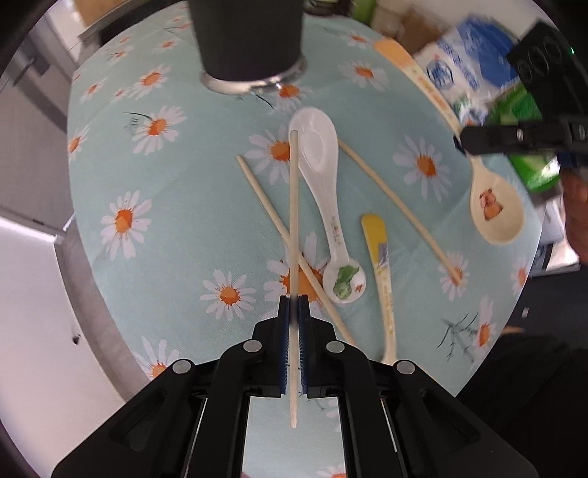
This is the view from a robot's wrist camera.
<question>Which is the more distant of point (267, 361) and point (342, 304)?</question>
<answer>point (342, 304)</answer>
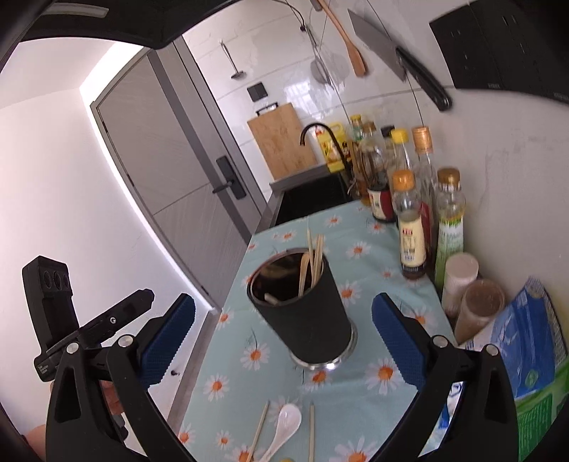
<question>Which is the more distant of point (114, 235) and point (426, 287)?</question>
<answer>point (114, 235)</answer>
